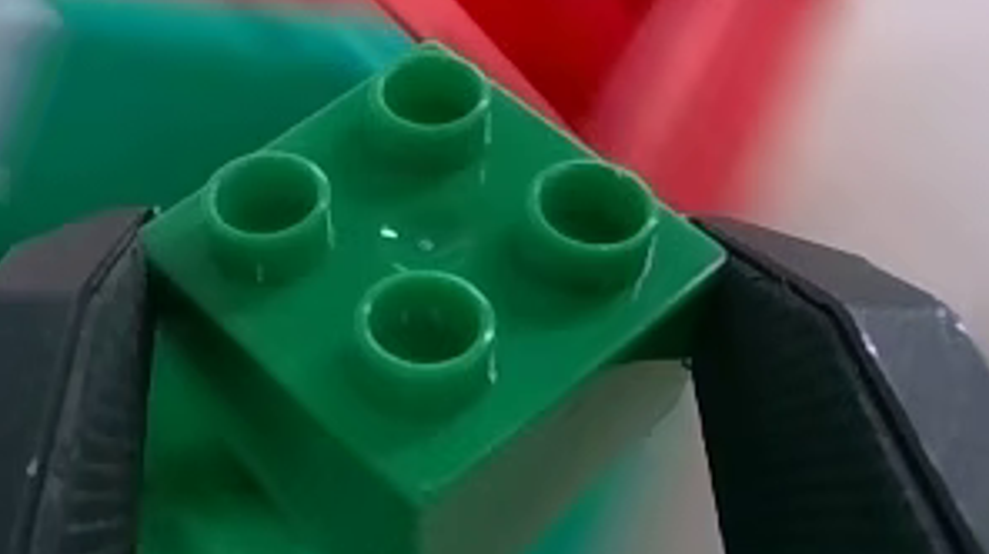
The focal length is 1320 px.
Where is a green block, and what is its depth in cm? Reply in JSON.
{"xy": [432, 282], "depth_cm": 9.0}
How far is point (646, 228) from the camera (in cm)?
9.1
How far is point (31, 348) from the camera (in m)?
0.07
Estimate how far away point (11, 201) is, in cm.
23.1
